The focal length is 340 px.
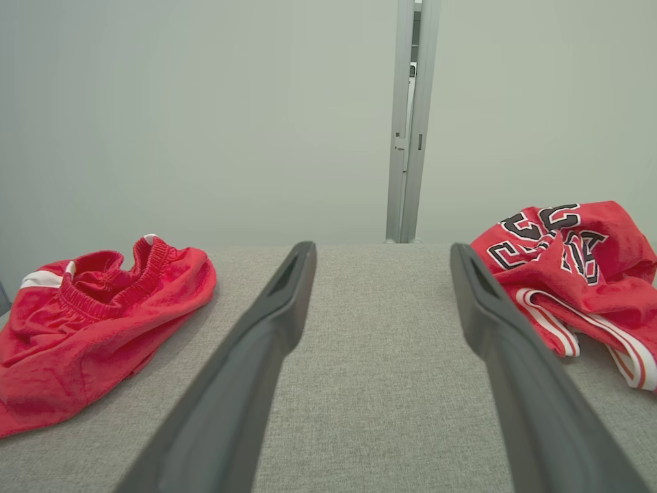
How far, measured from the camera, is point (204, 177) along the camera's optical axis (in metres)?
0.78

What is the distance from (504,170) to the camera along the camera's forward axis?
75.5 centimetres

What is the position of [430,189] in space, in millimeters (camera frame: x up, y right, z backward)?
(139, 247, -780)

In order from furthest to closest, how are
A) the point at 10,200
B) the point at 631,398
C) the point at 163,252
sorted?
the point at 10,200 > the point at 163,252 > the point at 631,398

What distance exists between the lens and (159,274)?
1.259ft

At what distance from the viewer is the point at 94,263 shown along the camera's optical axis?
1.195ft

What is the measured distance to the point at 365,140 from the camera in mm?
733

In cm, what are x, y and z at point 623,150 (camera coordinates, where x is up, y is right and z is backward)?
(23.9, 73.0, -72.6)

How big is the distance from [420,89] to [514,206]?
378 millimetres

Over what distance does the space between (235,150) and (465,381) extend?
658 mm

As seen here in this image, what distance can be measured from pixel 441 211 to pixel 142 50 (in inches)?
28.36

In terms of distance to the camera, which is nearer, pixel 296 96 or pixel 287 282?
pixel 287 282

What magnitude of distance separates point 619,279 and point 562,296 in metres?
0.11

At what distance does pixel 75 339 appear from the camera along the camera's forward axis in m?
0.25

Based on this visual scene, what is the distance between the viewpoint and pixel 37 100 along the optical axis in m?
0.71

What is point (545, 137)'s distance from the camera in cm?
72.0

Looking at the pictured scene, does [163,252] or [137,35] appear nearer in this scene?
[163,252]

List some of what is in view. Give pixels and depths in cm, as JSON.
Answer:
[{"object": "jersey", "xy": [588, 288], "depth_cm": 29.3}]
